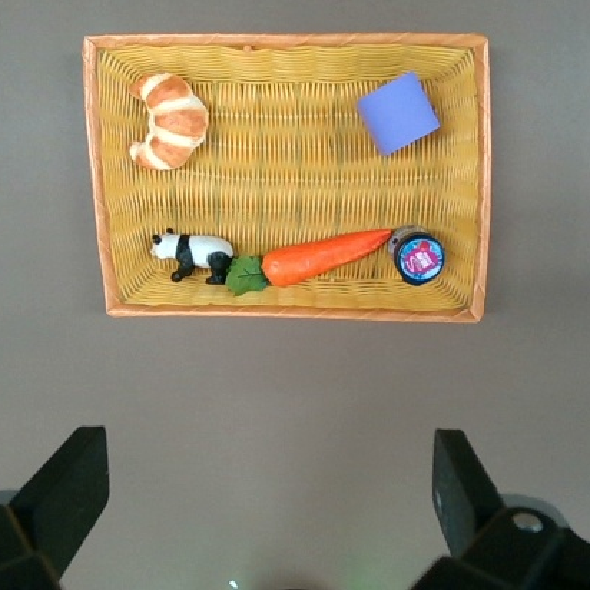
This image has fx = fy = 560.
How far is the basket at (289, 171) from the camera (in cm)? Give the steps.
Real size ≈ 39.7 cm
Opposite edges: (92, 177), (489, 177)
Size in pixels = 489 - 92 = 397 px
Distance = focal length · real size / size in pixels = 560 · 39.7 / 397 = 56.0 cm
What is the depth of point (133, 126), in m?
0.602
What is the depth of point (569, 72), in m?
0.587
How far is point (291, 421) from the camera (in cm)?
66.4
